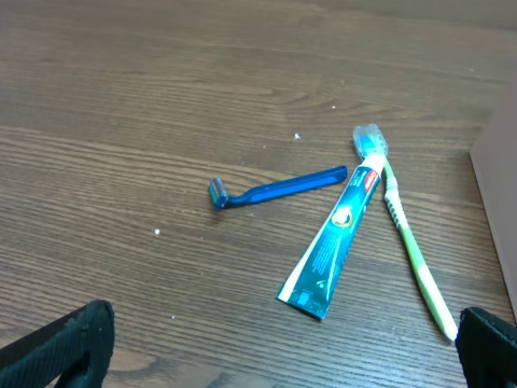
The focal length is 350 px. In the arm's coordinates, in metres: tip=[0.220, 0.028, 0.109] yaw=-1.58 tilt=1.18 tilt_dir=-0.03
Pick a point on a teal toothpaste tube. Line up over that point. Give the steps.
Teal toothpaste tube: pixel (334, 237)
Where the gripper would land: below the picture
Error right in the picture: about 0.039 m
Error up in the picture: about 0.100 m
Picture right, in the arm's axes = (cos(yaw), sin(yaw)) = (cos(-1.58), sin(-1.58)) = (-0.009, -1.000)
Picture up, in the arm's axes = (-sin(yaw), cos(yaw)) = (1.000, -0.009)
Move = error right * picture right + error up * picture up = 0.039 * (-0.009, -1.000) + 0.100 * (1.000, -0.009) = (0.100, -0.040) m
New position = tip + move = (0.220, 0.028) + (0.100, -0.040) = (0.320, -0.012) m
Length of the move = sqrt(0.100^2 + (-0.040)^2) = 0.108 m
Lined up already (within 0.02 m)? 0.108 >= 0.02, so no
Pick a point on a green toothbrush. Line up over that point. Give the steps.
Green toothbrush: pixel (406, 233)
Where the gripper would land: below the picture
Error right in the picture: about 0.096 m
Error up in the picture: about 0.114 m
Picture right, in the arm's axes = (cos(yaw), sin(yaw)) = (cos(-1.58), sin(-1.58)) = (-0.009, -1.000)
Picture up, in the arm's axes = (-sin(yaw), cos(yaw)) = (1.000, -0.009)
Move = error right * picture right + error up * picture up = 0.096 * (-0.009, -1.000) + 0.114 * (1.000, -0.009) = (0.113, -0.097) m
New position = tip + move = (0.220, 0.028) + (0.113, -0.097) = (0.333, -0.069) m
Length of the move = sqrt(0.113^2 + (-0.097)^2) = 0.149 m
Lined up already (within 0.02 m)? 0.149 >= 0.02, so no
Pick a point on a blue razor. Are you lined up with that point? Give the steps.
Blue razor: pixel (277, 185)
Where the gripper would land: below the picture
Error right in the picture: about -0.002 m
Error up in the picture: about 0.154 m
Picture right, in the arm's axes = (cos(yaw), sin(yaw)) = (cos(-1.58), sin(-1.58)) = (-0.009, -1.000)
Picture up, in the arm's axes = (-sin(yaw), cos(yaw)) = (1.000, -0.009)
Move = error right * picture right + error up * picture up = -0.002 * (-0.009, -1.000) + 0.154 * (1.000, -0.009) = (0.154, 0.001) m
New position = tip + move = (0.220, 0.028) + (0.154, 0.001) = (0.374, 0.029) m
Length of the move = sqrt(0.154^2 + 0.001^2) = 0.154 m
Lined up (within 0.02 m)? 0.154 >= 0.02, so no
